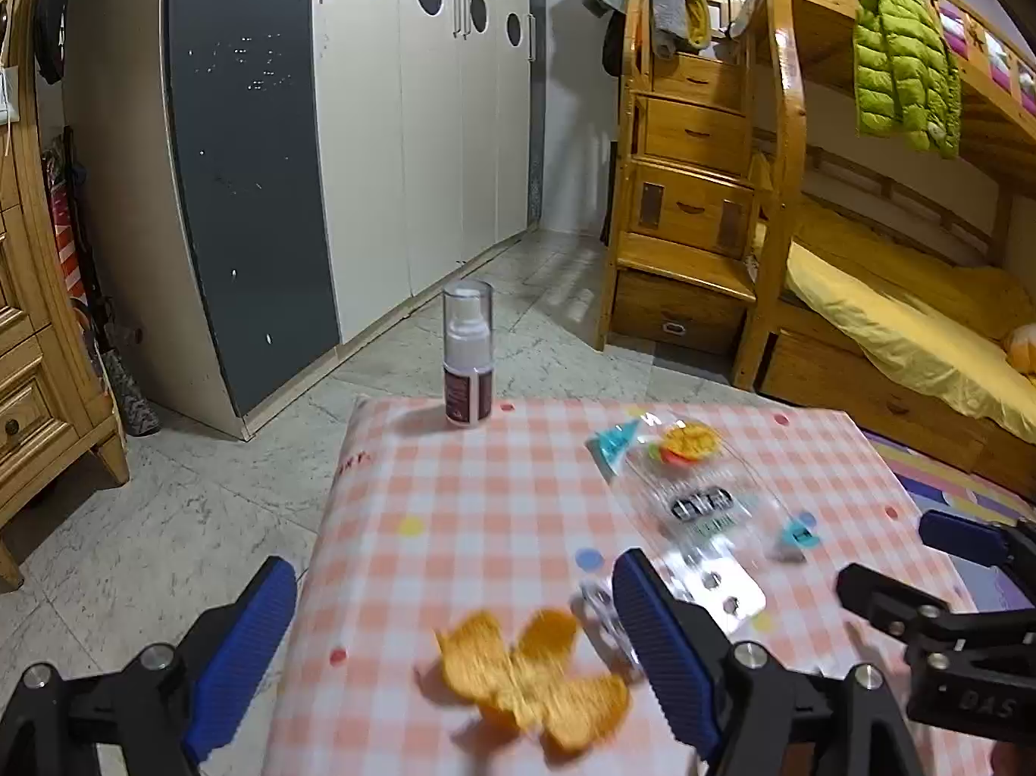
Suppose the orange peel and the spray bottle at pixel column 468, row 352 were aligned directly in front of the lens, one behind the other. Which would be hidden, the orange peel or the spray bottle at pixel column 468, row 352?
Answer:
The spray bottle
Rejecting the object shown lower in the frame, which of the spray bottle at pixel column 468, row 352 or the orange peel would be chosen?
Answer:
The spray bottle
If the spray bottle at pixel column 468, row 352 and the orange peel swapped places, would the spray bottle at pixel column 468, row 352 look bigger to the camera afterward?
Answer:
Yes
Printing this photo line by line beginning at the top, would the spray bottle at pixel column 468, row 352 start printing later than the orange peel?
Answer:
No
